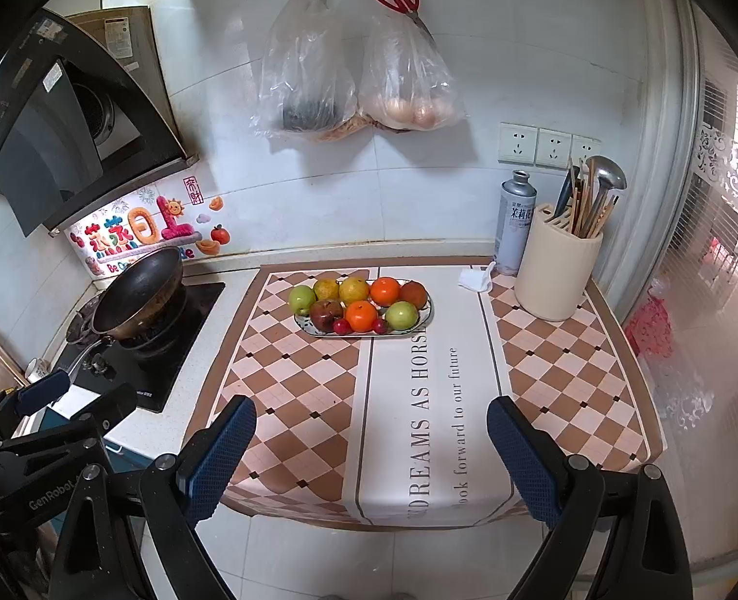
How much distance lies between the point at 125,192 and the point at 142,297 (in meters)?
0.29

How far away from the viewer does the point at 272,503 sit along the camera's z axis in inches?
16.24

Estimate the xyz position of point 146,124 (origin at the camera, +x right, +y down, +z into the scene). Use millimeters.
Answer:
(-447, -361, 402)

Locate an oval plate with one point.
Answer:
(424, 319)

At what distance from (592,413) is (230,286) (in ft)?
2.84

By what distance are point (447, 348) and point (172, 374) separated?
57.7 centimetres

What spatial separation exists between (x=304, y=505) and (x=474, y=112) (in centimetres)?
77.2

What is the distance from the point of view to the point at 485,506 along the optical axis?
344 mm

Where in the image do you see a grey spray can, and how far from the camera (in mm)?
(514,222), 564 mm

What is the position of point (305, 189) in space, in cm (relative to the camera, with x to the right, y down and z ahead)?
(-14.5, -25.3, 64.2)

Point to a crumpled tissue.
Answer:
[475,280]

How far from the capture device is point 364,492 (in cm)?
35.7

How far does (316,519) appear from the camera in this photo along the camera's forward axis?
0.49m

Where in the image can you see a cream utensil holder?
[553, 281]

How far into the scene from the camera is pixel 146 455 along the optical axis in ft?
1.32

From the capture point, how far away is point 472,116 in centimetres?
49.1

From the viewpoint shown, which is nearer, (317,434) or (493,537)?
(317,434)

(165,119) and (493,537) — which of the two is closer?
(165,119)

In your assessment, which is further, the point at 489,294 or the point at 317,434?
the point at 489,294

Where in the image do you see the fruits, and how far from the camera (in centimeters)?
[355,295], 58.6 centimeters

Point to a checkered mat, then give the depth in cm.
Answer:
[294, 397], 48.6 cm

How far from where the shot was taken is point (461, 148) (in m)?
0.55

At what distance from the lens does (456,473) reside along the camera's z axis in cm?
36.1
